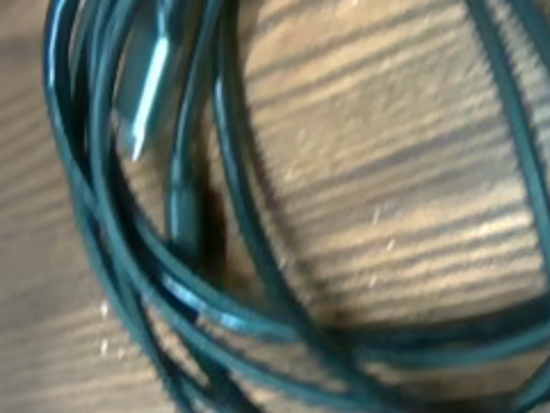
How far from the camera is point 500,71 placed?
118 millimetres

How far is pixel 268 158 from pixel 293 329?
37 millimetres

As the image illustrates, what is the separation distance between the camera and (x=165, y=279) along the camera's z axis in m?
0.17

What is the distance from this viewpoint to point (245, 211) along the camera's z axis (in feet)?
0.53

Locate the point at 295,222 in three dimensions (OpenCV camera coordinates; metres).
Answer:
(0.005, 0.003, 0.160)

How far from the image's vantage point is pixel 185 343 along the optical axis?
0.17m

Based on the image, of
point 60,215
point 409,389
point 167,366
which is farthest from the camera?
point 60,215

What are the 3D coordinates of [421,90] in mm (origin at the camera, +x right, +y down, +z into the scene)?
(27, -22, 135)

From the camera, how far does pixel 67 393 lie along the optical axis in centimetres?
22.8

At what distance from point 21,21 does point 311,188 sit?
102 millimetres

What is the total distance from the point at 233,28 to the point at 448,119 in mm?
53

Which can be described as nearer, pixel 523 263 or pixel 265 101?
pixel 523 263

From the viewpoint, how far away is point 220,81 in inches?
6.37

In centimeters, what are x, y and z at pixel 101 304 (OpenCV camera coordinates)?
(-4.5, 2.6, 21.1)

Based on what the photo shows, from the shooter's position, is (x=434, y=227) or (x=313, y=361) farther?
(x=313, y=361)

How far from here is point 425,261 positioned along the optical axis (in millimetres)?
140

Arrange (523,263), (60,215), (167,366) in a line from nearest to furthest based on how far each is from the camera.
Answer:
(523,263), (167,366), (60,215)

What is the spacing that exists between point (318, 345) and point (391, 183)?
0.04 metres

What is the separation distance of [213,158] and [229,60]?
0.076 ft

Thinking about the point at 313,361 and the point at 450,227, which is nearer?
the point at 450,227

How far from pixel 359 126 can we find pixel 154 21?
1.83 inches

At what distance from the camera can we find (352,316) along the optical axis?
0.504 ft

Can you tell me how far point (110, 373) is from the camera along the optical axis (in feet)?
0.70
